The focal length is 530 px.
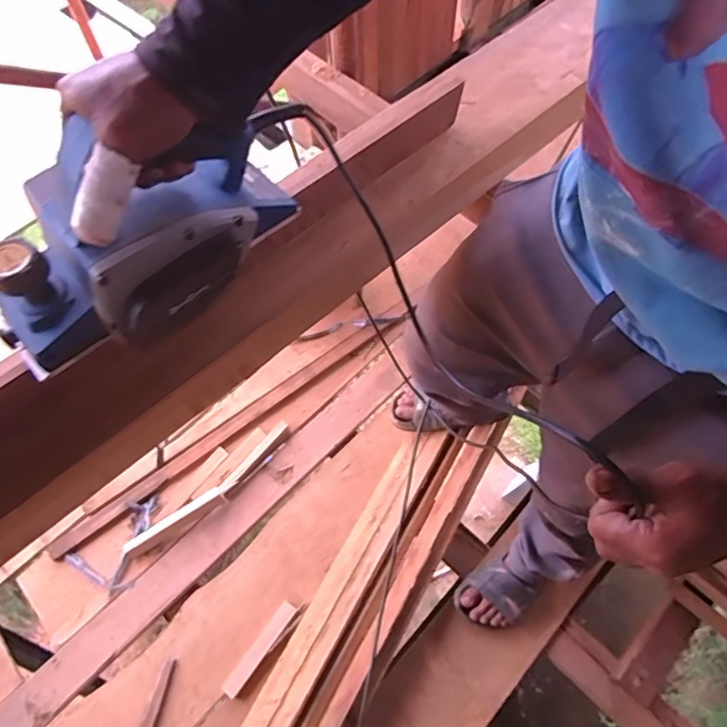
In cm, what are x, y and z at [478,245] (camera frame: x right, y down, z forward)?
(12.6, -13.0, 58.5)

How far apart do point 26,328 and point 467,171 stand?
49.6 centimetres

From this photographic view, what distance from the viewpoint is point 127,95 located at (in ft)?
1.091

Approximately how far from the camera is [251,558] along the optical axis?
43.66 inches

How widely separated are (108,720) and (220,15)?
114.9 centimetres

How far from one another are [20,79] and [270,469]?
0.842 meters

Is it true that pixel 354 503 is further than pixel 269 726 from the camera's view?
Yes

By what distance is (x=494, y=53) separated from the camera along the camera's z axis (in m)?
0.759

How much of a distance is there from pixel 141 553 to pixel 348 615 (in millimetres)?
456

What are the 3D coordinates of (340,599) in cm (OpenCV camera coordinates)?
(-4.6, 45.4, 101.0)

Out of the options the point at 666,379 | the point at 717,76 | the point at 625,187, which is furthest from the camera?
the point at 666,379

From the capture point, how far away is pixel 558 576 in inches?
37.46

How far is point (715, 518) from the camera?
1.123ft

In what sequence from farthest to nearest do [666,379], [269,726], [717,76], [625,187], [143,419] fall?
[269,726] > [143,419] > [666,379] > [625,187] > [717,76]

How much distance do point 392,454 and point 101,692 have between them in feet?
2.403

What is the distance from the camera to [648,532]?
0.357 meters

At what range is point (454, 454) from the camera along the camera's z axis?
1124 mm

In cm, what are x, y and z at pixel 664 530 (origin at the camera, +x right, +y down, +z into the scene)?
(19.9, 11.1, 35.1)

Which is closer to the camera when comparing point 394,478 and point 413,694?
point 413,694

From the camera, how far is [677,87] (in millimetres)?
277

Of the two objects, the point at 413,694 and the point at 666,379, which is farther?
the point at 413,694

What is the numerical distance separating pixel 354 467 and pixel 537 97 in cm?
80.4

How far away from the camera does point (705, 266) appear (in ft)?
1.104
